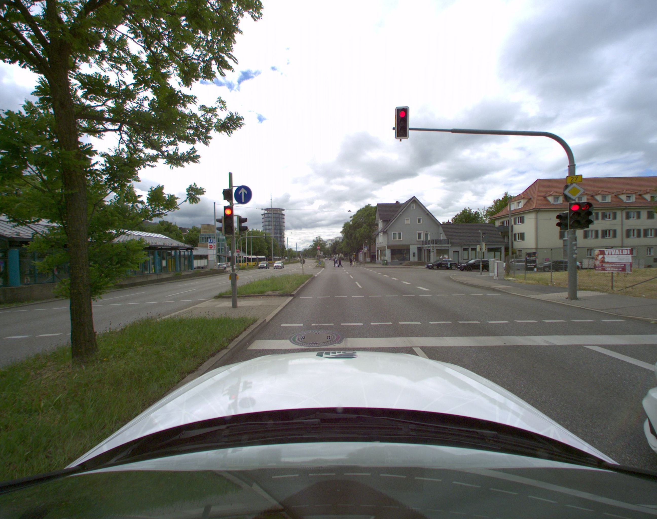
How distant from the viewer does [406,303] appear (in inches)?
321

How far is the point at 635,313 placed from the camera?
6288 millimetres

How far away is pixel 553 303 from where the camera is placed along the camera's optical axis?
25.8ft

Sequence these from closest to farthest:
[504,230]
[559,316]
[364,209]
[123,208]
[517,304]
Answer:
[123,208], [559,316], [517,304], [504,230], [364,209]

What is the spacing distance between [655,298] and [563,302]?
94.9 inches

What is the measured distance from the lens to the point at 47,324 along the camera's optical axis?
6.70 meters

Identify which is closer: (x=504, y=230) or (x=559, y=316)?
(x=559, y=316)

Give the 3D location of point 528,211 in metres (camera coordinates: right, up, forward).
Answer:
(32.13, 7.61, 40.51)

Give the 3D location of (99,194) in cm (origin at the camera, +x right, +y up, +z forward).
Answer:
(-321, 86, 338)

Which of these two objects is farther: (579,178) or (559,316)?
(579,178)

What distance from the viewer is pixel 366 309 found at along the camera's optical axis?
24.6 feet

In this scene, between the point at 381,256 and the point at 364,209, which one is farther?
the point at 364,209

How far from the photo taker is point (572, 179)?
27.0 ft

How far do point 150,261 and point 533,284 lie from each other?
14676 mm

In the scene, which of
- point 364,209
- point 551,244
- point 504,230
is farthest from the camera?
point 364,209

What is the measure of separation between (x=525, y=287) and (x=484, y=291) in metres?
1.67

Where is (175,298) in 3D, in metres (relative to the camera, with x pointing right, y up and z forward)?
(-6.94, -1.75, 10.78)

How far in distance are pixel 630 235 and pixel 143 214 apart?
6188cm

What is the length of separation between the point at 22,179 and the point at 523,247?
53.5 metres

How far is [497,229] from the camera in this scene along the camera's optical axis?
41591 millimetres

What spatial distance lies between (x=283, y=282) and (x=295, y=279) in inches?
76.3

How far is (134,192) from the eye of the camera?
4.27 m

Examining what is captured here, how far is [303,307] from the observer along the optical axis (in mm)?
7735
